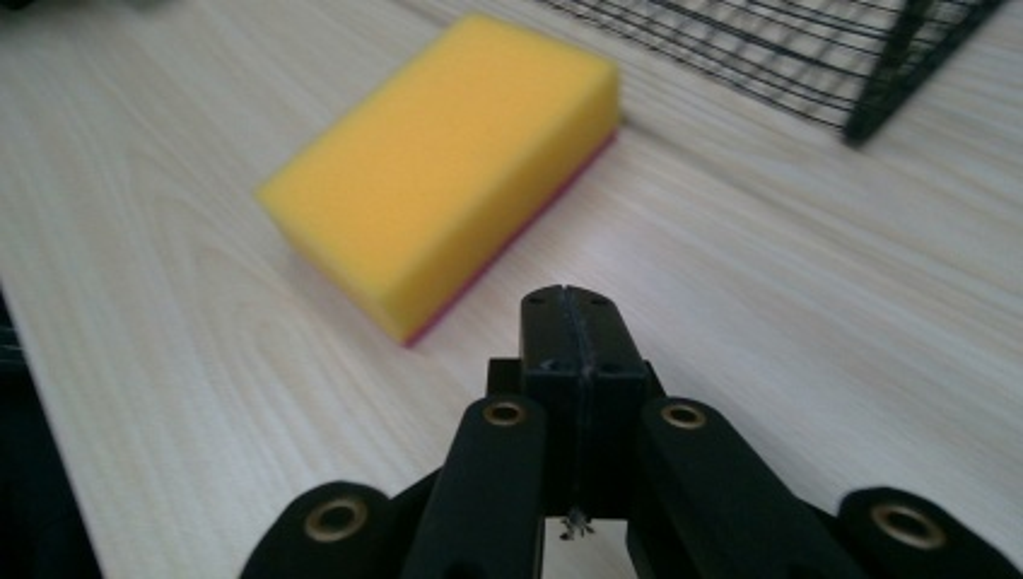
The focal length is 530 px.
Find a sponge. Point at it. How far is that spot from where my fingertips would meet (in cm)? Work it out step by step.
Where the fingertips would meet: at (552, 319), depth ≈ 11.2 cm
Sponge: at (447, 170), depth ≈ 15.8 cm
Forward = object depth − fingertip depth = 15.8 − 11.2 = 4.6 cm
Right of the fingertips ≈ -2.8 cm
Down from the fingertips ≈ -4.2 cm
Straight-line distance = √(forward² + right² + down²) = √(4.6² + (-2.8)² + (-4.2)²) = 6.8 cm
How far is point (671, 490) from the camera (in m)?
0.06
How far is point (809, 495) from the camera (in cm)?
12.4
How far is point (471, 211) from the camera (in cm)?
15.2
